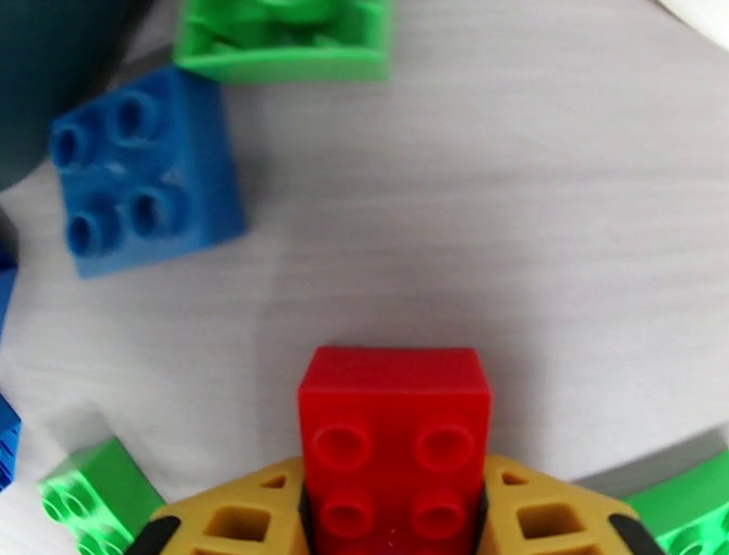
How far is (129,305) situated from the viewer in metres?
0.092

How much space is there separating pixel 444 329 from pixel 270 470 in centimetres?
4.3

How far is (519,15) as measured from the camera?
72 mm

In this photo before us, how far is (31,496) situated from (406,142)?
17.0 cm

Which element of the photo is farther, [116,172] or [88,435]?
[88,435]

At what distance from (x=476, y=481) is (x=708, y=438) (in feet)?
0.235

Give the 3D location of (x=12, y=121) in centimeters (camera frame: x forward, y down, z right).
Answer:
(6.2, -2.9, -6.7)

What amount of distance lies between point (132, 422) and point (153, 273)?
0.040m

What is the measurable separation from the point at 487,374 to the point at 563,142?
0.047m

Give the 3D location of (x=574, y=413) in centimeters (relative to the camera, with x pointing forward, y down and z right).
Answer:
(8.7, 2.9, 4.4)

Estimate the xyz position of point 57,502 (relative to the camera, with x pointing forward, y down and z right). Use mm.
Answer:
(89, 61, -84)

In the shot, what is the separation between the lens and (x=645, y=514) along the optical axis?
0.080 m

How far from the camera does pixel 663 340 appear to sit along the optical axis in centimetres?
8.2

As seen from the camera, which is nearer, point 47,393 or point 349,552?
point 349,552

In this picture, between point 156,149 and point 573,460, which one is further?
point 573,460

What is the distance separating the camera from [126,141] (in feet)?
0.207

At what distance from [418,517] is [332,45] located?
75 millimetres

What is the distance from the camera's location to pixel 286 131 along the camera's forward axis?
8.1cm

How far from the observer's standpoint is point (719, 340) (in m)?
0.080

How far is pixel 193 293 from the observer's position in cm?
8.9

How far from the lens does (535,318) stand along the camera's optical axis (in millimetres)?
83
